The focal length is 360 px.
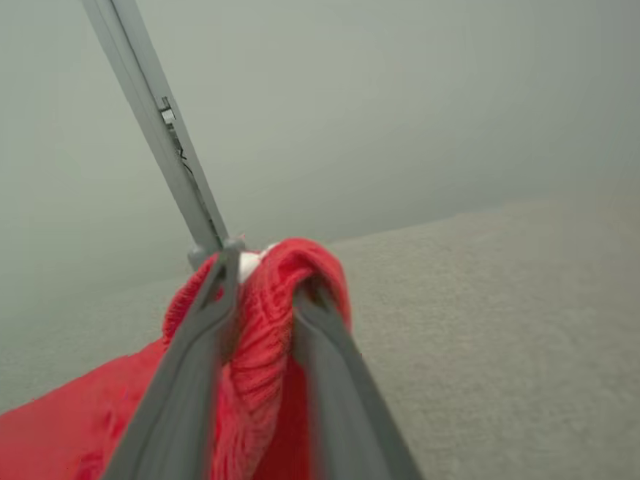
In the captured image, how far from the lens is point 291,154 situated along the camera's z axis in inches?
21.78

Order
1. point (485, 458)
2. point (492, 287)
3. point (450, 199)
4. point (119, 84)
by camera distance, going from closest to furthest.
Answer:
point (485, 458)
point (492, 287)
point (119, 84)
point (450, 199)

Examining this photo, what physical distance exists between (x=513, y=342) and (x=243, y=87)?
44.9cm

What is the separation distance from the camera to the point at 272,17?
1.502ft

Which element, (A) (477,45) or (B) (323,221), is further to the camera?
(B) (323,221)

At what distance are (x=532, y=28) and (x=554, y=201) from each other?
294mm

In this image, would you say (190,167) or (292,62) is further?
(190,167)

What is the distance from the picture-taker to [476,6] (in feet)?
1.559

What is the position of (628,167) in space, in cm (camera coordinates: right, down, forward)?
(47.7, -11.3, 60.9)

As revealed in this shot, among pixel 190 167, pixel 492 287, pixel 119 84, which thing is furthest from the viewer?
pixel 190 167

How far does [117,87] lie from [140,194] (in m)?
0.167

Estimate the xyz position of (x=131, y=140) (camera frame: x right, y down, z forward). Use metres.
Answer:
(-0.290, -0.154, 0.513)

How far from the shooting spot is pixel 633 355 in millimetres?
196

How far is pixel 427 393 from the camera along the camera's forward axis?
19.5 cm

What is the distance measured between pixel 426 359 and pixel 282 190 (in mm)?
418

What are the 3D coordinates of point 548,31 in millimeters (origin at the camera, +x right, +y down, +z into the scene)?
(297, -272, 499)

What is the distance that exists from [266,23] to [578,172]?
0.523 meters

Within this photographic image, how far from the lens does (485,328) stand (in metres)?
0.225

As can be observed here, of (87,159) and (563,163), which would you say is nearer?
(87,159)

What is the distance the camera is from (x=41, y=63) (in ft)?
1.457

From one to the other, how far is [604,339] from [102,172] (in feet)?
2.028

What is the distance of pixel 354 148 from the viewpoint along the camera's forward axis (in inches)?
21.94

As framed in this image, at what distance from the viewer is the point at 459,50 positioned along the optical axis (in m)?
0.501
